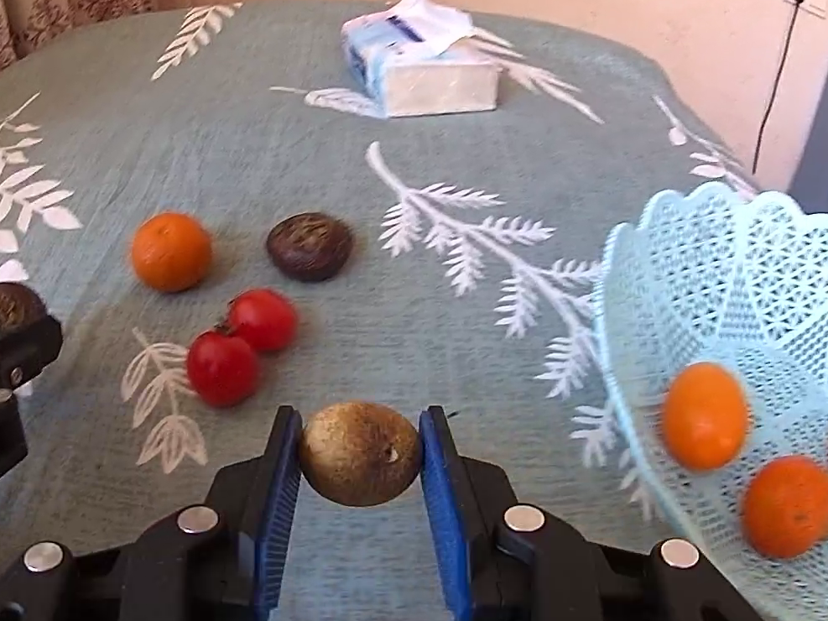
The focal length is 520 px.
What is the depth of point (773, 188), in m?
1.167
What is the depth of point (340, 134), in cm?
34.5
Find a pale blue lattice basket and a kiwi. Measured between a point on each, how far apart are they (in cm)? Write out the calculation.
Pale blue lattice basket: at (760, 287), depth ≈ 21.1 cm
Kiwi: at (359, 450), depth ≈ 10.7 cm
Gap in the image plane ≈ 21.7 cm
Depth gap = 21.1 − 10.7 = 10.4 cm
Straight-line distance = √(gap in the image plane² + depth gap²) = √(21.7² + 10.4²) = 24.1 cm
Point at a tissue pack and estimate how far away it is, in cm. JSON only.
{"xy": [410, 56], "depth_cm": 34.3}
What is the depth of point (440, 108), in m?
0.370
